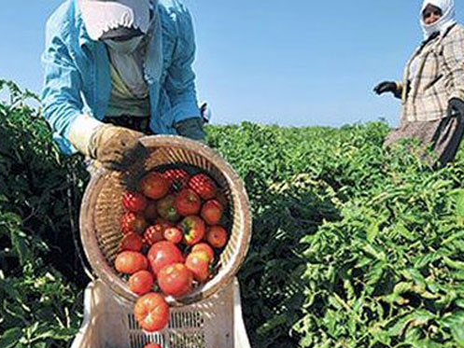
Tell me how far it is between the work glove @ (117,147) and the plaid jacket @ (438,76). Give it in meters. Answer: 2.14 m
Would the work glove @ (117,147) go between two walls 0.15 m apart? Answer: Yes
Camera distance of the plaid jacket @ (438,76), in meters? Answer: 2.87 m
